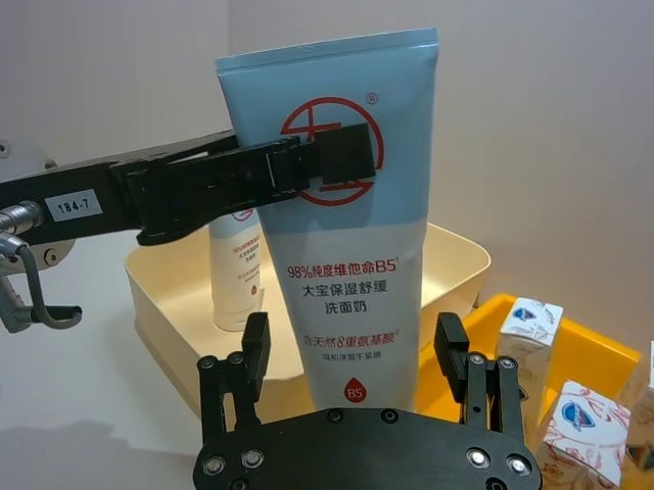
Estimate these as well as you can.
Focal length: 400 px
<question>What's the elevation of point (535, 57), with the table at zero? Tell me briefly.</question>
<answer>Measured up from the table, point (535, 57) is at 9.3 in.</answer>
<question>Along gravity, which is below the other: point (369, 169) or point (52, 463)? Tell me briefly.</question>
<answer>Of point (369, 169) and point (52, 463), point (52, 463) is lower.</answer>
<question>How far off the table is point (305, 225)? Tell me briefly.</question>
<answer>Point (305, 225) is 8.4 in above the table.</answer>
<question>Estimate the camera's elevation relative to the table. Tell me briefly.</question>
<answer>The camera is 11.2 in above the table.</answer>
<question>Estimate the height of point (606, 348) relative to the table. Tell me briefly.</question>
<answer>Relative to the table, the height of point (606, 348) is 1.4 in.</answer>
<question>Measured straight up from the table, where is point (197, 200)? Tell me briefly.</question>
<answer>Point (197, 200) is 9.1 in above the table.</answer>
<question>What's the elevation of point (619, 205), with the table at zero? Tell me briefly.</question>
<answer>Relative to the table, the height of point (619, 205) is 4.9 in.</answer>
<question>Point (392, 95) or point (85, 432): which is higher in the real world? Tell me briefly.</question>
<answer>Of point (392, 95) and point (85, 432), point (392, 95) is higher.</answer>
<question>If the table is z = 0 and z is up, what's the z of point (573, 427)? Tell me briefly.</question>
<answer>Point (573, 427) is 3.6 in above the table.</answer>
